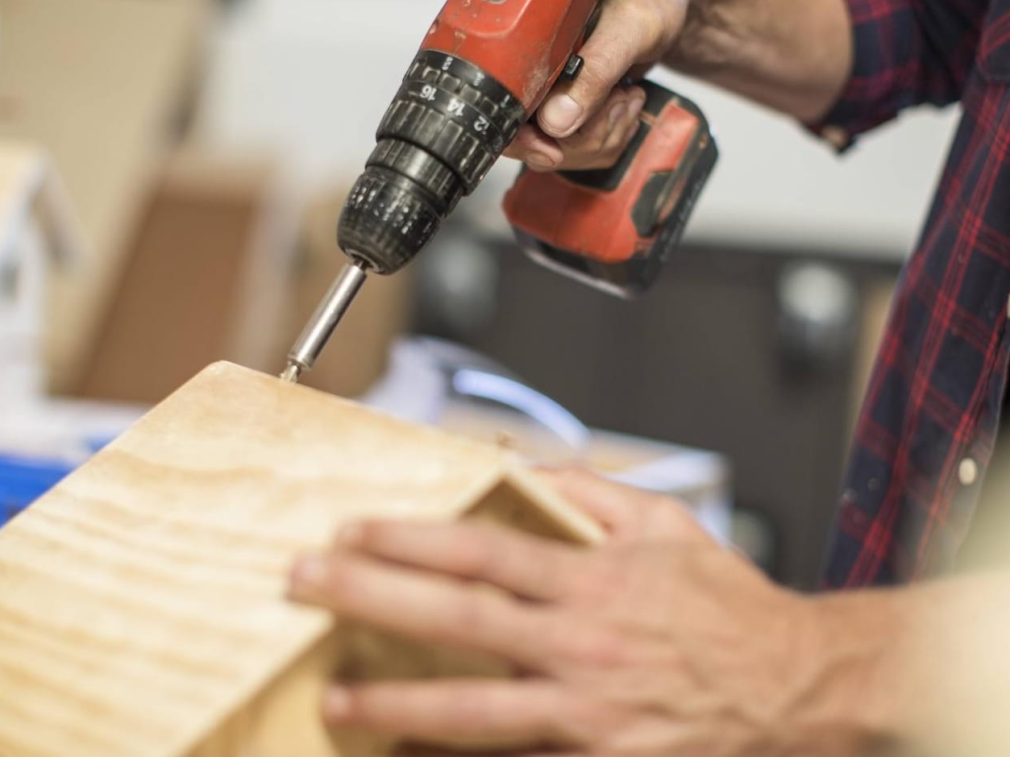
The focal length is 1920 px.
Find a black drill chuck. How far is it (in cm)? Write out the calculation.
Position in the image: (425, 160)
Opposite edges: (359, 261), (482, 71)
Span in the image = √((482 − 359)² + (261 − 71)²) = 226 px
True span ≈ 9.8 cm
Depth = focal length × true span / span in the image = 1920 × 9.8 / 226 = 83.3 cm
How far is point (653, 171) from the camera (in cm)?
94.4
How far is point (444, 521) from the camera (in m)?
0.69
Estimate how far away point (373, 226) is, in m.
0.82
